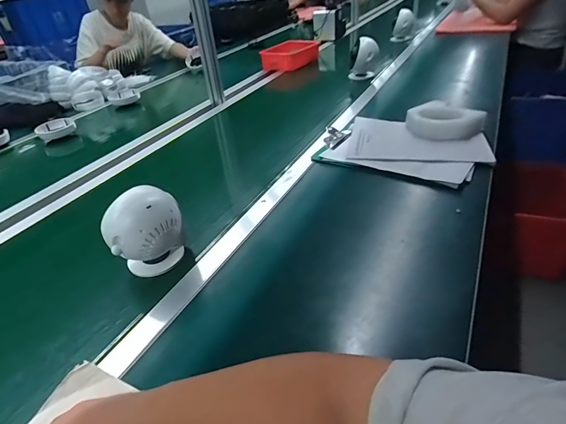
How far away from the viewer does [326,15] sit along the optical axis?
1885mm

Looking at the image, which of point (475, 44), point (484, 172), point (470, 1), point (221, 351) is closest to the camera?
point (221, 351)

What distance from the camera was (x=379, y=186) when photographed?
689 mm

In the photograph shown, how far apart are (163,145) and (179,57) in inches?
40.41

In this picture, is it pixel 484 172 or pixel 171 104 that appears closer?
pixel 484 172

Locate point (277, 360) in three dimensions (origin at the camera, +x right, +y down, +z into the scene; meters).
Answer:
(-0.006, 0.145, 0.343)

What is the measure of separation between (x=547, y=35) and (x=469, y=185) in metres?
1.828

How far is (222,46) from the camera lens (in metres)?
2.123

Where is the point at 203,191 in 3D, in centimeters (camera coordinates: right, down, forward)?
(-29.9, -7.5, 131.3)

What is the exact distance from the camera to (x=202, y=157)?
1277 mm

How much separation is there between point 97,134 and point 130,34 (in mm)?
761

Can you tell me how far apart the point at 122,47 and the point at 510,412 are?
82.99 inches

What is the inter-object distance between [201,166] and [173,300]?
29.46 inches

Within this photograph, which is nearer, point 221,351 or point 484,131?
point 221,351

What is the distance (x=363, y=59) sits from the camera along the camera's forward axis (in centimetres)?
129.9

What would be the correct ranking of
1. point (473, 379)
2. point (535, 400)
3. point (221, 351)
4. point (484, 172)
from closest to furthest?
point (535, 400) → point (473, 379) → point (221, 351) → point (484, 172)

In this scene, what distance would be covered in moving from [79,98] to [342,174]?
3.707 ft

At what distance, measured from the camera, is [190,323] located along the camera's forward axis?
0.490 metres

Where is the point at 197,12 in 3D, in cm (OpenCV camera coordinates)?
(-26.5, -61.5, 107.5)

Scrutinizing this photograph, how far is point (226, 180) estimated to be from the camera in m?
1.396

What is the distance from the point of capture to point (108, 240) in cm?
50.3

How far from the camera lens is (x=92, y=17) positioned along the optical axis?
1652mm
